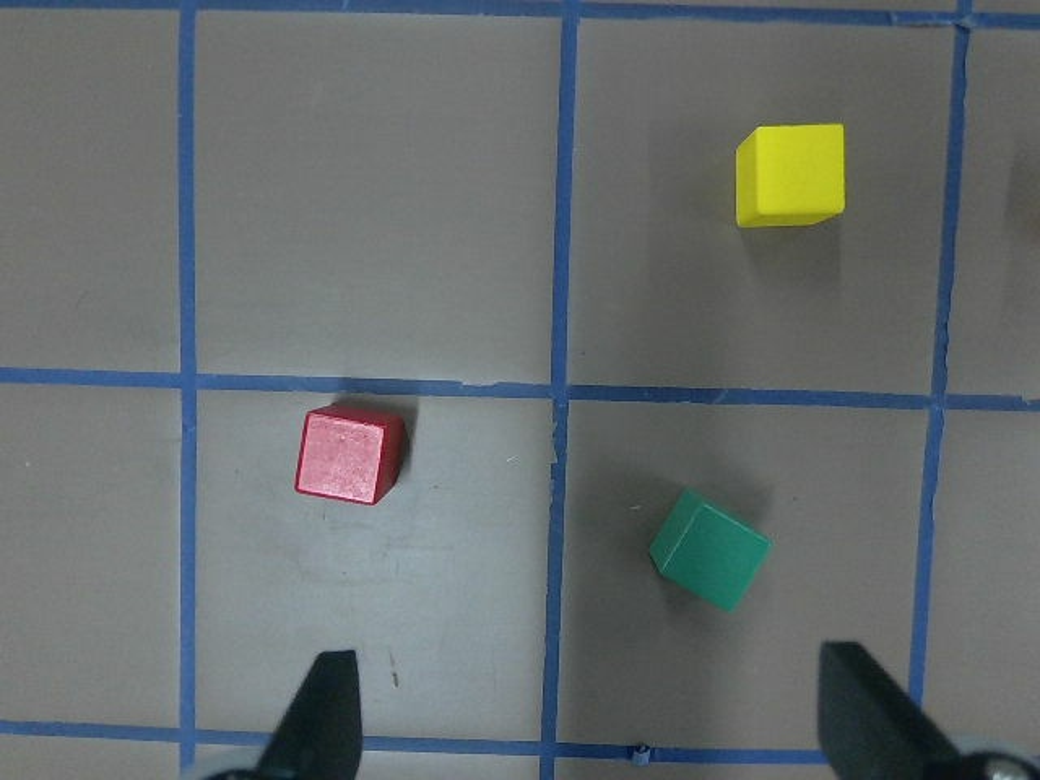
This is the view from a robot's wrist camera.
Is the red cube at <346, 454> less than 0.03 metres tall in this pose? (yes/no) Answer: no
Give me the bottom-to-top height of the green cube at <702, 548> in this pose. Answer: It stands 0.056 metres high.
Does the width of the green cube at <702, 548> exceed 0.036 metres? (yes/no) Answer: yes
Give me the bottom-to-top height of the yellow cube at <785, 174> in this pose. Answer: It's 0.048 metres tall.
